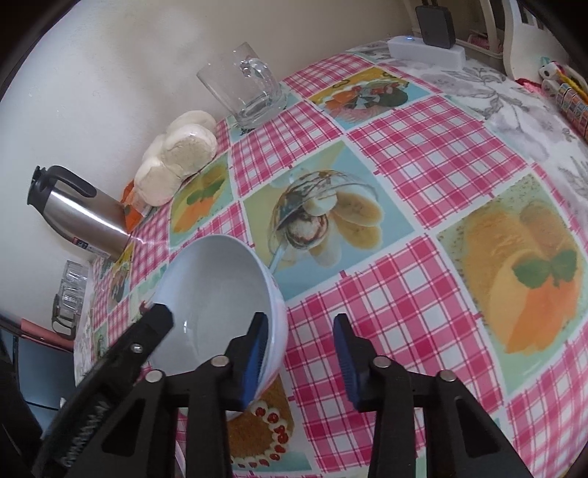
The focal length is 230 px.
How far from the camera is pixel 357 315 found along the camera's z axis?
0.13 metres

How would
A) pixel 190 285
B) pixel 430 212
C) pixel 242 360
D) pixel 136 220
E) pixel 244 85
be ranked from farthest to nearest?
1. pixel 136 220
2. pixel 244 85
3. pixel 190 285
4. pixel 430 212
5. pixel 242 360

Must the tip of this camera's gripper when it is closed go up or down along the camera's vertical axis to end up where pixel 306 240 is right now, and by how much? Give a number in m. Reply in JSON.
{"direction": "up", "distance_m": 0.050}

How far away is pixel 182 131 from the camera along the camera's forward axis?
0.24 metres

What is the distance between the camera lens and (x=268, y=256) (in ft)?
0.59

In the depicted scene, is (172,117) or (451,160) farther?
(172,117)

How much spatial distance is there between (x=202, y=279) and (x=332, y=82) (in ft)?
0.98

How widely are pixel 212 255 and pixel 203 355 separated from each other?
2.96 inches

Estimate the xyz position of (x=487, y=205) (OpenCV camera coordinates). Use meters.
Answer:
(0.130, -0.037, 0.111)

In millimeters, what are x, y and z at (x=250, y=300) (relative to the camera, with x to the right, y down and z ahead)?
(-31, 27, 142)

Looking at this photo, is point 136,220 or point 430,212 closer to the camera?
point 430,212

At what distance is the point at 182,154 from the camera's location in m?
0.26

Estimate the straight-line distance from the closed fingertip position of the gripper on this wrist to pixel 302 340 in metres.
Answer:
0.02

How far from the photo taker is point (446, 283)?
0.11 m

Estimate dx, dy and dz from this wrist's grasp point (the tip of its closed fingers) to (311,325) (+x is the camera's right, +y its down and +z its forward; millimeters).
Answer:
(8, 7, 14)

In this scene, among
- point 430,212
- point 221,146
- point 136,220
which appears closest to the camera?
point 430,212

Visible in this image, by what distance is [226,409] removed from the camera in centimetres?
6.2

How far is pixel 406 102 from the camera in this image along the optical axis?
171 millimetres

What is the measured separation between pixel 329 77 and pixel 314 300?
309 mm

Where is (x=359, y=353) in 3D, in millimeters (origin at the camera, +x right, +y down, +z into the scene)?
(24, 37, 81)

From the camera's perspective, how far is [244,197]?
0.22m

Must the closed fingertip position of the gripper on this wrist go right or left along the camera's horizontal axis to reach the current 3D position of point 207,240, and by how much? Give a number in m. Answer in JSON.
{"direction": "left", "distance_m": 0.060}

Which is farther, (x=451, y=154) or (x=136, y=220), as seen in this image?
(x=136, y=220)

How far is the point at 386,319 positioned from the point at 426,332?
26 millimetres

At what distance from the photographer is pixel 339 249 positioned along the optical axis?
0.501 ft

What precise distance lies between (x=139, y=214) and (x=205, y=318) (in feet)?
0.98

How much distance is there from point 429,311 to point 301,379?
0.296ft
